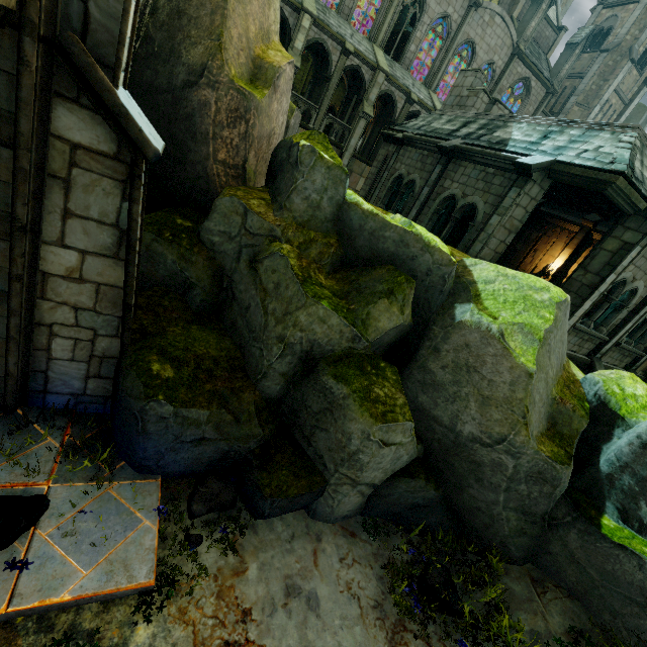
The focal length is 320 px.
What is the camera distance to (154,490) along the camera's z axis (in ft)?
13.4

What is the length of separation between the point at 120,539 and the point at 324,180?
5.44 m

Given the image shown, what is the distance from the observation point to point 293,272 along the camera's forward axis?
4648mm

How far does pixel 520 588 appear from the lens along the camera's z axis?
4.53 metres

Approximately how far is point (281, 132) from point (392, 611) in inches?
357

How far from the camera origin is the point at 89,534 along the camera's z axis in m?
3.44

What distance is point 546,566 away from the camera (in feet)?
15.3

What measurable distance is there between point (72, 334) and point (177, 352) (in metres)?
1.19

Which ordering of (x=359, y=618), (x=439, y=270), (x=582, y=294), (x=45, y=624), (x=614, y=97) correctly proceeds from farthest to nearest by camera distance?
(x=614, y=97), (x=582, y=294), (x=439, y=270), (x=359, y=618), (x=45, y=624)

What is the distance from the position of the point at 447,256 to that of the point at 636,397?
152 inches

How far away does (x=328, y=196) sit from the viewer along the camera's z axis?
17.5 feet

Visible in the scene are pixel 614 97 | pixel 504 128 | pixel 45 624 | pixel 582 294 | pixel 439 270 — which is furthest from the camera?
pixel 614 97

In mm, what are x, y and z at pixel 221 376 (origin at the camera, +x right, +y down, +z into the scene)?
(-1437, 750, 4574)

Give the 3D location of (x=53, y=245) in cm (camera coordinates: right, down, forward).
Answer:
(-280, -81, 334)

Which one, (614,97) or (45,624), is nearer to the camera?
(45,624)

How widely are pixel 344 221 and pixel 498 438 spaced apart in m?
4.02

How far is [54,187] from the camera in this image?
121 inches

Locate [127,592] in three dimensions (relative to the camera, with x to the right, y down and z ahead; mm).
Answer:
(-1974, 2718, 3264)

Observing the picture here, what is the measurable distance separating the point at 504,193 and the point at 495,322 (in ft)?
23.8

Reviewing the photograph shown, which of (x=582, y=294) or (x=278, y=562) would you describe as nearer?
(x=278, y=562)

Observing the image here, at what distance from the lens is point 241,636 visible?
3426 mm

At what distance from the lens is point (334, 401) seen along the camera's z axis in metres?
4.41

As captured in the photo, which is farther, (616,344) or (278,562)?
(616,344)
